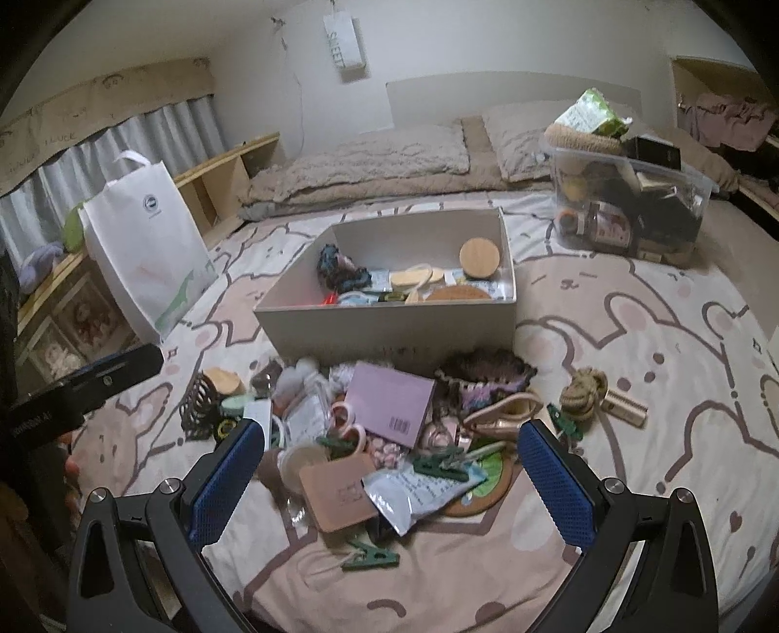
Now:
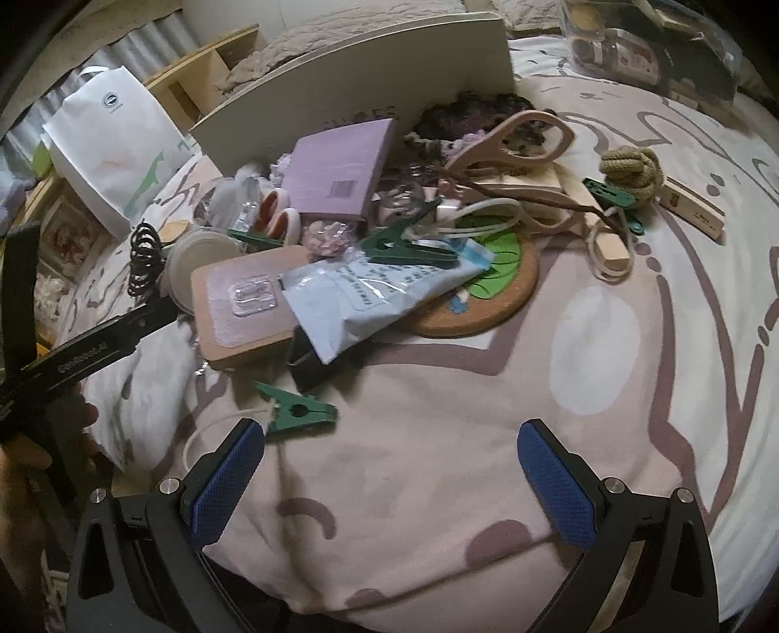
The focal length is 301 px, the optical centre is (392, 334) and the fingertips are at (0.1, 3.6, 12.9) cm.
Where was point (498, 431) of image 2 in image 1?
[484, 562]
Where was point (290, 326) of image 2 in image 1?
[372, 511]
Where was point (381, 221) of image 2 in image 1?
[422, 447]
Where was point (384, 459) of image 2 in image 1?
[427, 577]
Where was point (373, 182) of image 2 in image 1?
[421, 426]
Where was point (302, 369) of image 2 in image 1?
[384, 536]
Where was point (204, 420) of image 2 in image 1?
[300, 557]
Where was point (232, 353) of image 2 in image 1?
[338, 528]
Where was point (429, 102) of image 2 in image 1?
[454, 350]
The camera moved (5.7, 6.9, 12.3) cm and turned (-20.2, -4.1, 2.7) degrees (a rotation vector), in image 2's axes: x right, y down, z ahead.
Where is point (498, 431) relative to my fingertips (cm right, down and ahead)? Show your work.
In image 1: (484, 562)
Lens distortion: too large to triangulate
Depth ≈ 11.1 cm
Right of the camera ≈ 4.2 cm
Down from the camera ≈ 3.9 cm
From the fingertips = (right, down, depth) − fingertips = (4.2, 3.9, 11.1) − (0.1, 3.6, 12.9) = (4.1, 0.3, -1.8) cm
Between the fingers? maybe
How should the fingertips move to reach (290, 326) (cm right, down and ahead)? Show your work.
In image 1: (372, 511)
Lens distortion: large, but it mostly cancels out here
With the camera's turn undone = (372, 511) rotated by (20.2, 4.1, -2.7) degrees = (400, 388)
Shift in x = 400 − 290 = 110 px
Pixels from centre = 400 − 392 = 8 px
Depth = (focal length × move right − pixels from centre × move ahead) / shift = (301 × 5.7 − 8 × 12.3) / 110 = (1715.7 − 98.4) / 110 = 1617.3 / 110 = 14.7 cm
Right of the camera ≈ -5.2 cm
Down from the camera ≈ -0.4 cm
From the fingertips = (right, down, depth) − fingertips = (-5.2, -0.4, 14.7) − (0.1, 3.6, 12.9) = (-5.3, -4.0, 1.8) cm
Between the fingers? no
